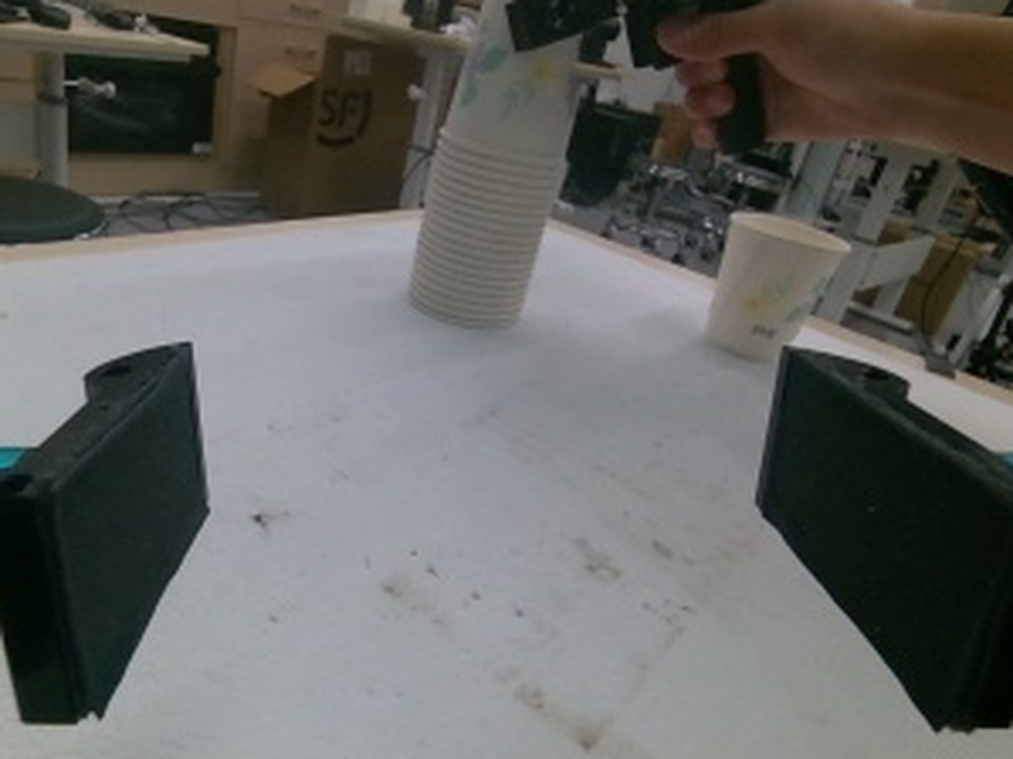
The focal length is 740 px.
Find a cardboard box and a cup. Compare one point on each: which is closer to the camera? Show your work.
Cardboard box: at (340, 110), depth ≈ 261.5 cm
Cup: at (784, 255), depth ≈ 44.0 cm
Depths: 44.0 < 261.5
Closer to the camera: cup
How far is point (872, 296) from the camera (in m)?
3.061
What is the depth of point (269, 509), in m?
0.250
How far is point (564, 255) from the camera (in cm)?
61.6
